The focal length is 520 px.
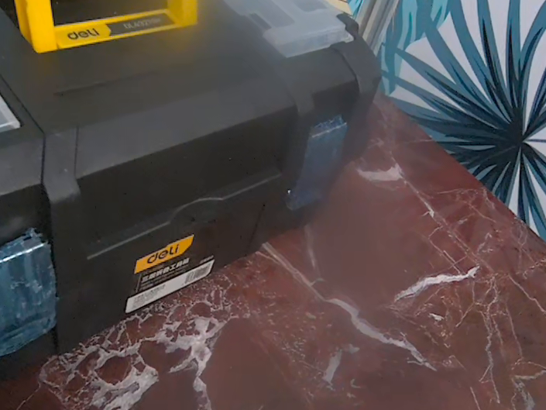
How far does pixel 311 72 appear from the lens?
399mm

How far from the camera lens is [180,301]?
17.47 inches

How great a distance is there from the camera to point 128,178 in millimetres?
306

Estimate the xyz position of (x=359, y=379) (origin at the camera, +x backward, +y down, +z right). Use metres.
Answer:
(-0.441, 0.143, 0.075)

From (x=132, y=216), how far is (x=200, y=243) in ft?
0.291

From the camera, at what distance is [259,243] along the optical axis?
0.493 m

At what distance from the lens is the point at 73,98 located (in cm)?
29.9

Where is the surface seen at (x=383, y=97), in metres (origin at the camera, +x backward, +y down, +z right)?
(-0.771, -0.140, 0.158)

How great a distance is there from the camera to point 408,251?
0.568 m

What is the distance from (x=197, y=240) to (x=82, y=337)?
0.109 m

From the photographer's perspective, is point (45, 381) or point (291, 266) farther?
point (291, 266)

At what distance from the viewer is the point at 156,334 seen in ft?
1.364

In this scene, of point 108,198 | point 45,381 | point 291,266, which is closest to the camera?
point 108,198

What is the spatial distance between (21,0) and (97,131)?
89 millimetres

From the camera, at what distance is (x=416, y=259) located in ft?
1.848

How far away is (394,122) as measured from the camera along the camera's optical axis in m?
0.738

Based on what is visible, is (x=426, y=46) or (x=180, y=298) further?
(x=426, y=46)

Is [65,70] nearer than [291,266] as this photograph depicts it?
Yes

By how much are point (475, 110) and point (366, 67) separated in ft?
1.203

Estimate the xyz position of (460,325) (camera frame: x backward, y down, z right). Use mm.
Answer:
(-516, 115, 188)

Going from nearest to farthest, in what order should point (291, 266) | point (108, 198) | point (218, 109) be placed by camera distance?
1. point (108, 198)
2. point (218, 109)
3. point (291, 266)

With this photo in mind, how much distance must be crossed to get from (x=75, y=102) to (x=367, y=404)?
1.025 feet

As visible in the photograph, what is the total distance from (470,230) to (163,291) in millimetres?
385
